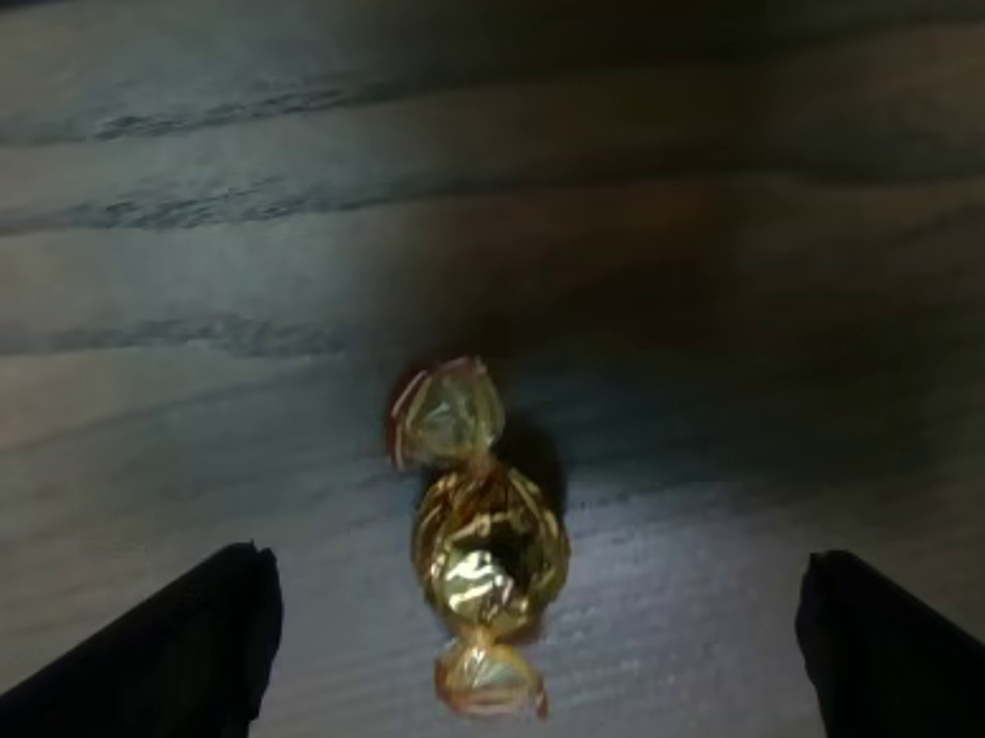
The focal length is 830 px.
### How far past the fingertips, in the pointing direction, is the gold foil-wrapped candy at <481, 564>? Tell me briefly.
The axial distance from the jaws to the gold foil-wrapped candy at <481, 564> is 0.4 in.

